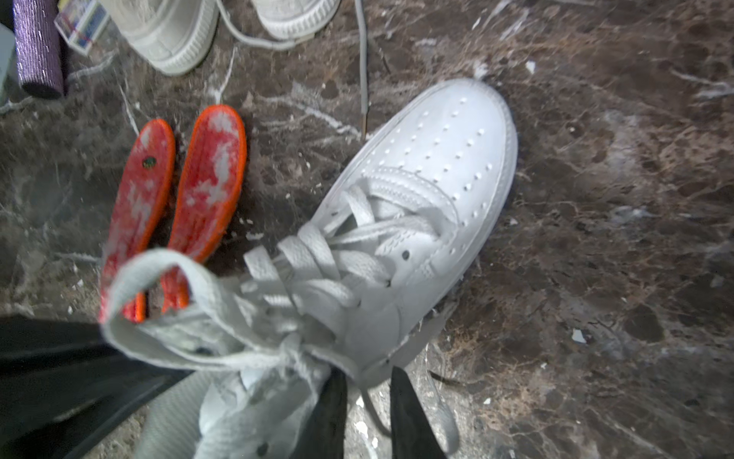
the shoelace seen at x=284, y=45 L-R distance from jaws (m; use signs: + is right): -0.073
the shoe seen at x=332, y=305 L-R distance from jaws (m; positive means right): -0.011
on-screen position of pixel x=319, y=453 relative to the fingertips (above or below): below
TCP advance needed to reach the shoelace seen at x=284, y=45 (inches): 8.5
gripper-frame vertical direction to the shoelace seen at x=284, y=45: up
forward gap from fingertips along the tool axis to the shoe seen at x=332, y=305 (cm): 0.7
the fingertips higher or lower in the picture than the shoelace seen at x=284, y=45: lower
